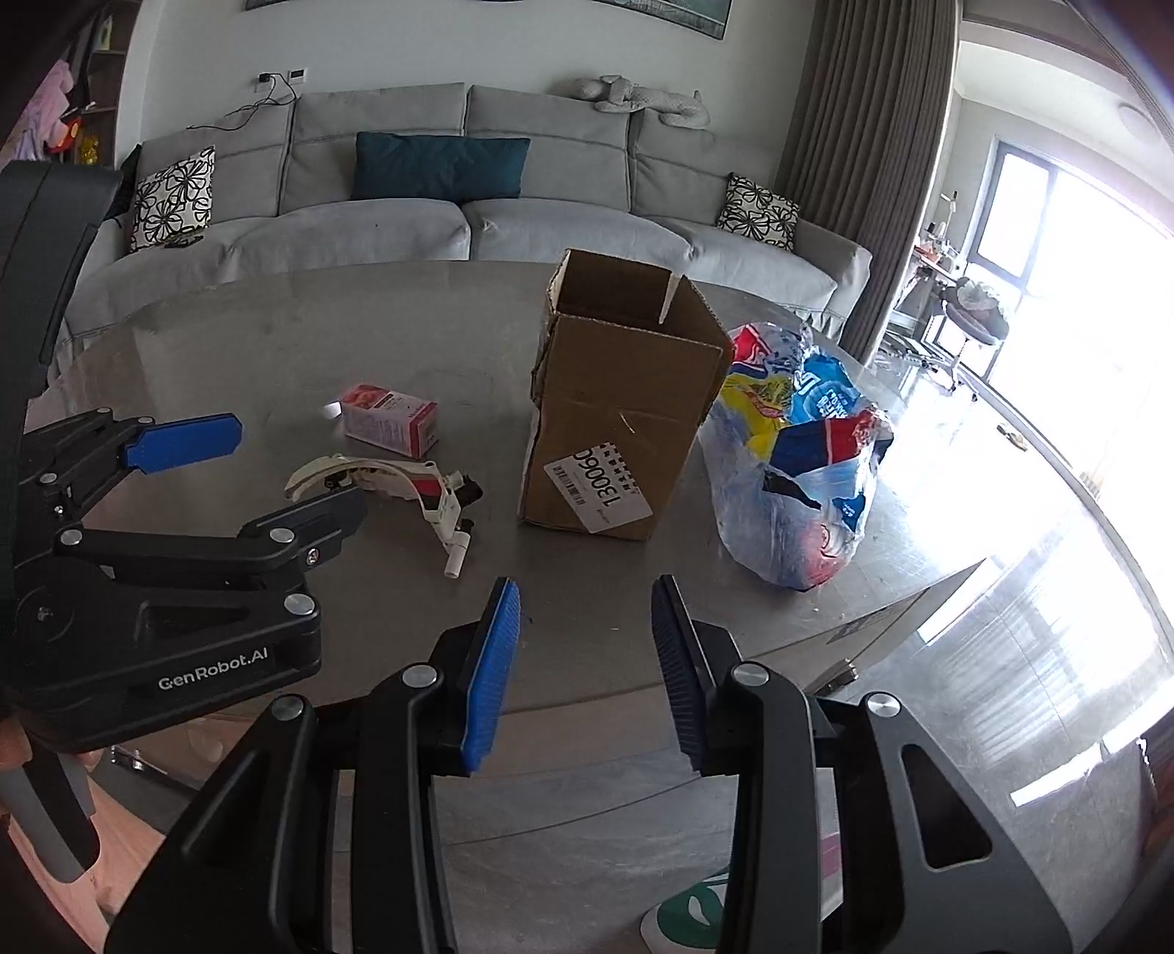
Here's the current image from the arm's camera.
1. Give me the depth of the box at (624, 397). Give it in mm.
192mm.
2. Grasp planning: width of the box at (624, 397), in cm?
It's about 7.9cm across.
